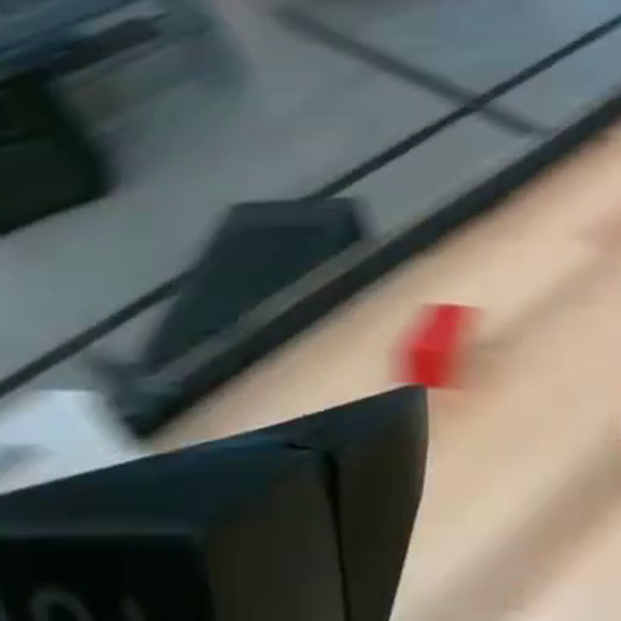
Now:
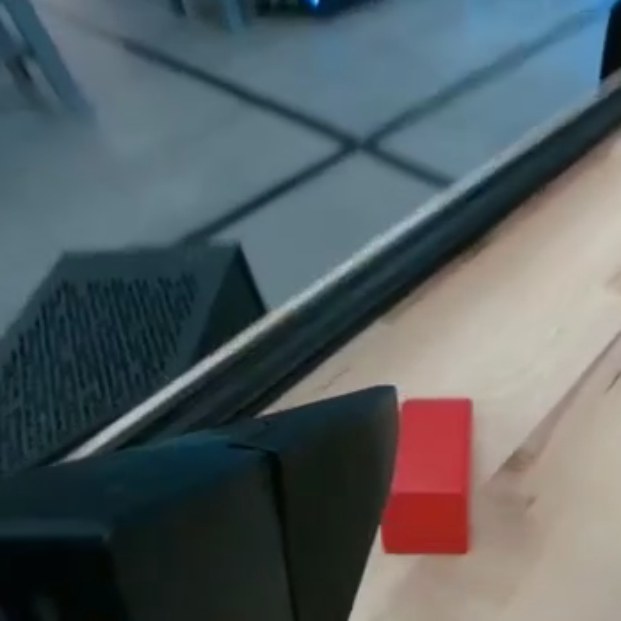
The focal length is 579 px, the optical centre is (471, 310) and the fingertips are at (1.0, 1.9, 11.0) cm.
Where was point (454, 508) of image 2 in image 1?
[440, 360]
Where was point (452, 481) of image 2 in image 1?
[442, 345]
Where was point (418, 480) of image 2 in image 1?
[421, 343]
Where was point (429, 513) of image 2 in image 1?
[425, 362]
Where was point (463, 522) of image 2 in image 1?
[446, 369]
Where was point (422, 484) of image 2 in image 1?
[423, 345]
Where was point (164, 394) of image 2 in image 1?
[274, 304]
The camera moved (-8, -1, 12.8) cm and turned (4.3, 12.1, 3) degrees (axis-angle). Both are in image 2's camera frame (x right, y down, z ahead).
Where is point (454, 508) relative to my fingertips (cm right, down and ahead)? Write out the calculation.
Same point in image 1: (440, 360)
Lens distortion: small
Corrected for the turn = (440, 360) rotated by (-4.3, -12.1, -3) degrees = (317, 412)
Disparity in x = 317 − 454 = -137 px
Pixels from centre = 317 − 471 = -154 px
Depth = (focal length × move right − pixels from centre × move ahead) ÷ disparity = (579 × (-8) − (-154) × 12.8) ÷ (-137) = (-4632 − (-1971.2)) ÷ (-137) = -2660.8 ÷ (-137) = 19.4 cm
Right of the camera = (x − centre x) × depth ÷ focal length = (454 − 471) × 19.4 ÷ 579 = -0.6 cm
Down from the camera = (y − centre y) × depth ÷ focal length = (508 − 310) × 19.4 ÷ 579 = 6.6 cm
From the fingertips = (right, down, depth) − fingertips = (-0.6, 6.6, 19.4) − (1.0, 1.9, 11.0) = (-1.6, 4.7, 8.4) cm
Would the fingertips close on that exact spot? no
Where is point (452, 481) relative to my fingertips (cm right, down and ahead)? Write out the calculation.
Same point in image 1: (442, 345)
Lens distortion: small
Corrected for the turn = (442, 345) rotated by (-4.3, -12.1, -3) degrees = (319, 396)
Disparity in x = 319 − 452 = -133 px
Pixels from centre = 319 − 471 = -152 px
Depth = (focal length × move right − pixels from centre × move ahead) ÷ disparity = (579 × (-8) − (-152) × 12.8) ÷ (-133) = (-4632 − (-1945.6)) ÷ (-133) = -2686.4 ÷ (-133) = 20.2 cm
Right of the camera = (x − centre x) × depth ÷ focal length = (452 − 471) × 20.2 ÷ 579 = -0.7 cm
Down from the camera = (y − centre y) × depth ÷ focal length = (481 − 310) × 20.2 ÷ 579 = 6.0 cm
From the fingertips = (right, down, depth) − fingertips = (-0.7, 6.0, 20.2) − (1.0, 1.9, 11.0) = (-1.7, 4.1, 9.2) cm
Would the fingertips close on that exact spot? no
